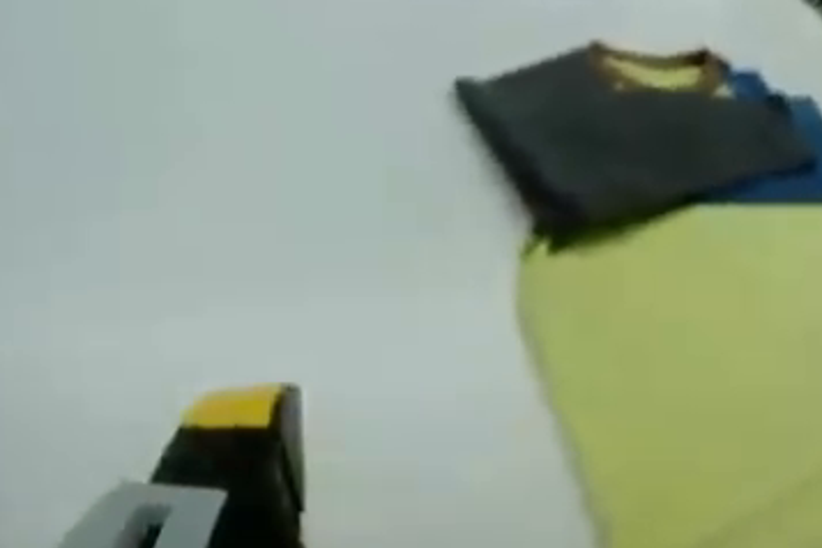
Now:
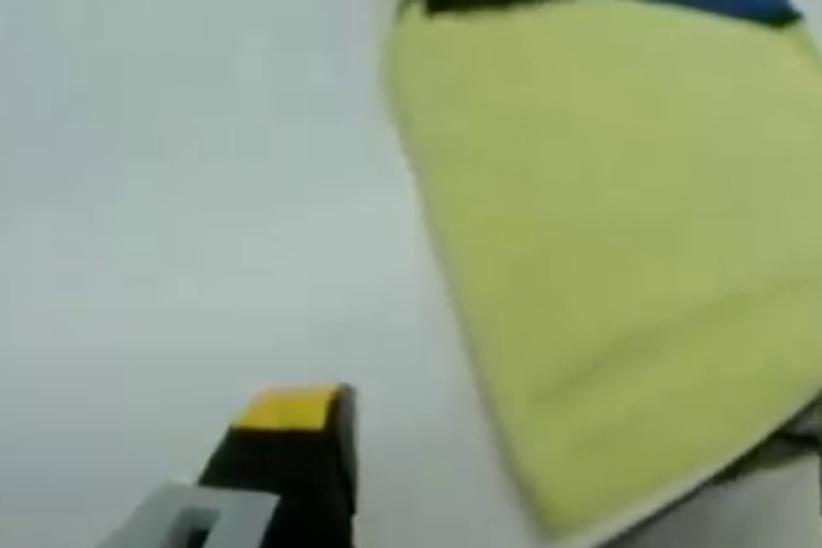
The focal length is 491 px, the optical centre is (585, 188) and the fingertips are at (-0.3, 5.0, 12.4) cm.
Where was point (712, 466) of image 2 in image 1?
out of view
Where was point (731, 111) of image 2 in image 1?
[812, 312]
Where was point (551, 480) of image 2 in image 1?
out of view
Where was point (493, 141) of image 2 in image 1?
[618, 381]
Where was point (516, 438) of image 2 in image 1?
out of view
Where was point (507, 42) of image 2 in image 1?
[622, 275]
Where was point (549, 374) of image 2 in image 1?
out of view
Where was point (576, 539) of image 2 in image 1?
out of view
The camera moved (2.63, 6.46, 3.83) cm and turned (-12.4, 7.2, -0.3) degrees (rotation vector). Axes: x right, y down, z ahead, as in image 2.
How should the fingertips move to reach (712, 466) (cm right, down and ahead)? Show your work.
In image 1: out of view, so can't triangulate
Estimated depth ≈ 17.5 cm
Right of the camera ≈ 5.3 cm
Down from the camera ≈ 11.5 cm
Offset = (right, down, depth) − fingertips = (5.3, 11.5, 17.5) − (-0.3, 5.0, 12.4) = (5.6, 6.5, 5.1) cm
Between the fingers? no
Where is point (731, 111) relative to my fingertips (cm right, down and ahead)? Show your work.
In image 1: (812, 312)
Lens distortion: too large to triangulate
Estimated depth ≈ 29.6 cm
Right of the camera ≈ 9.1 cm
Down from the camera ≈ -4.8 cm
Offset = (right, down, depth) − fingertips = (9.1, -4.8, 29.6) − (-0.3, 5.0, 12.4) = (9.4, -9.8, 17.2) cm
Between the fingers? no
